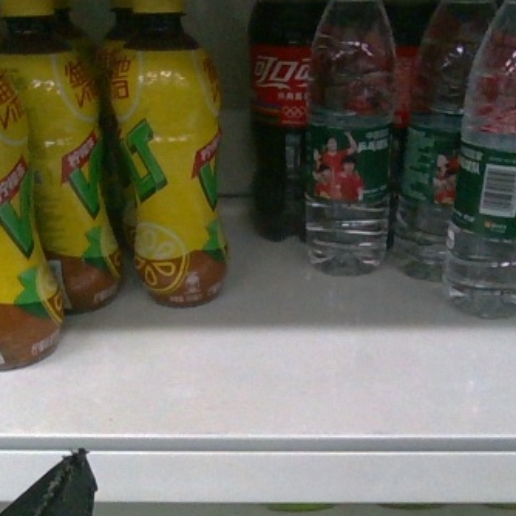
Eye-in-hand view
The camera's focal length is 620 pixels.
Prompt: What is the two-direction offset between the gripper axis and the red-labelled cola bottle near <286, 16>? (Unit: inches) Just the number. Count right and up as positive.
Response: -0.3, 1.7

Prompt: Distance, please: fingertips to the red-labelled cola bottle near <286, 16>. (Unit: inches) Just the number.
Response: 17.3

